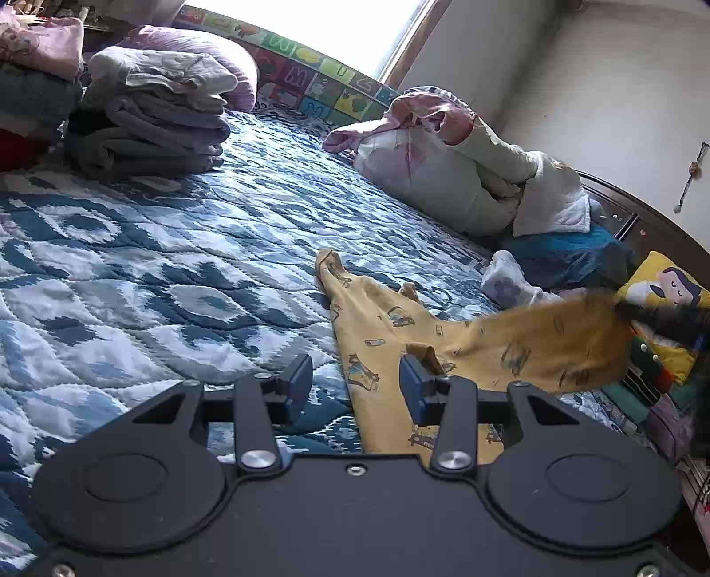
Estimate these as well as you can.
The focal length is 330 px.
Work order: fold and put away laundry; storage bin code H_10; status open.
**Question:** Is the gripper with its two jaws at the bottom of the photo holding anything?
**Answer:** Nothing that can be seen; its jaws are open

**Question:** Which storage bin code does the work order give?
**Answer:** H_10

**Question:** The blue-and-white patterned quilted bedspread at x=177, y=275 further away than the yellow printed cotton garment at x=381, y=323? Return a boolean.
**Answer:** False

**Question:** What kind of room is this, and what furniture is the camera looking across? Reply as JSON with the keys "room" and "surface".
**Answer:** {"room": "bedroom", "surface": "bed"}

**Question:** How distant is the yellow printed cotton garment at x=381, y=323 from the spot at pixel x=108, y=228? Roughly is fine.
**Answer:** 0.27 metres

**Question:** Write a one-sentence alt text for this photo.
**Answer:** A black gripper with two open jaws faces a yellow printed garment on a bed, with folded clothes and bundled bedding behind it.

